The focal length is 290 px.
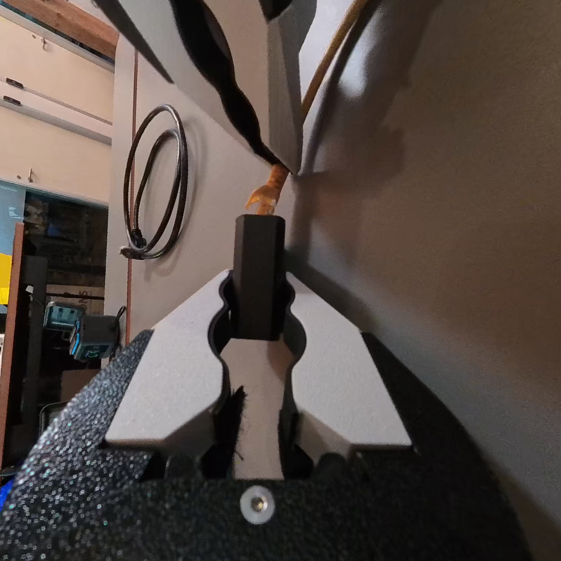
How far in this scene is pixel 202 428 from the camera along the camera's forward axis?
64 mm

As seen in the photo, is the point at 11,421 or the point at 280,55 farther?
the point at 11,421

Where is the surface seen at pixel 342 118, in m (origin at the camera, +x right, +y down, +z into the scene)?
(0.028, -0.074, 0.145)

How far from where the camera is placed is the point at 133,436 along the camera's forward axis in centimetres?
5.8

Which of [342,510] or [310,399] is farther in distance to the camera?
[310,399]

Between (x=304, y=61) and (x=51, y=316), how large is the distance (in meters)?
0.45

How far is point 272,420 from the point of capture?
0.500ft

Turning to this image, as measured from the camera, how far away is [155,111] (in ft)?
1.02

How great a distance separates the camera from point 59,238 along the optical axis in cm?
333.9

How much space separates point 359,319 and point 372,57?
4.46 inches

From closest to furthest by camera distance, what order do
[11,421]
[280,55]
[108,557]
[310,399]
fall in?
1. [108,557]
2. [310,399]
3. [280,55]
4. [11,421]

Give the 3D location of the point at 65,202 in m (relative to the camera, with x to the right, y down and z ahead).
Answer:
(-2.700, -0.961, 3.475)

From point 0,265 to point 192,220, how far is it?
5.832ft

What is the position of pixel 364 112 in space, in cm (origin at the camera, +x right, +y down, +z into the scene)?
(3.5, -7.2, 13.6)

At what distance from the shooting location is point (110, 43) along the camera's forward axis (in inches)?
110.79

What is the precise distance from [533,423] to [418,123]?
104mm

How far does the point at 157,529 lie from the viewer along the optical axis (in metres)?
0.04

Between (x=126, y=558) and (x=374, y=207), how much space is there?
129 millimetres

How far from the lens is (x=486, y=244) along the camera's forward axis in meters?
0.10

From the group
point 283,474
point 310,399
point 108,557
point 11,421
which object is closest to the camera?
point 108,557

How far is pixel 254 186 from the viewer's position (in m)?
0.19

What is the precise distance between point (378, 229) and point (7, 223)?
4.23 metres
